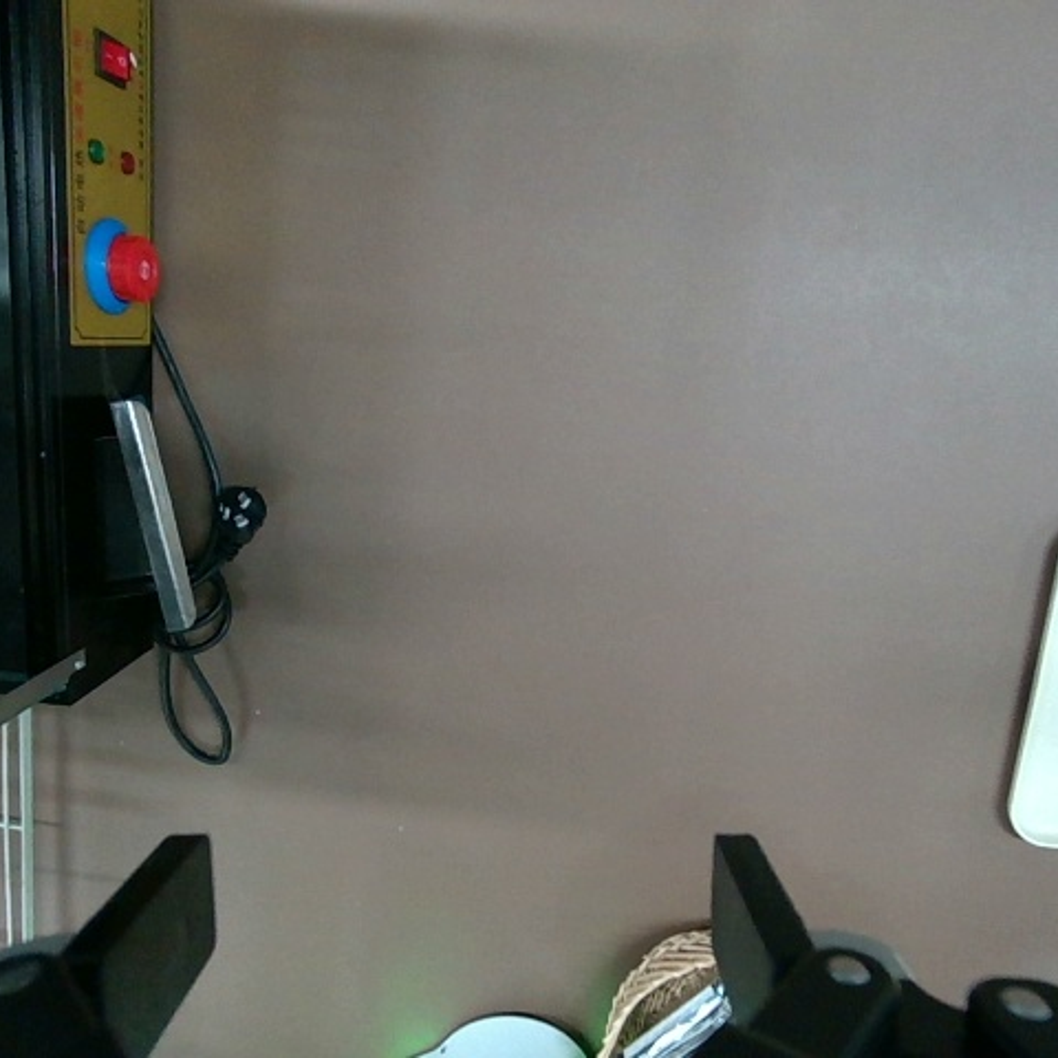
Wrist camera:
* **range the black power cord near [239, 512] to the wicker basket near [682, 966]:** 45.5 cm.
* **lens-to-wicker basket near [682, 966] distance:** 62.6 cm.
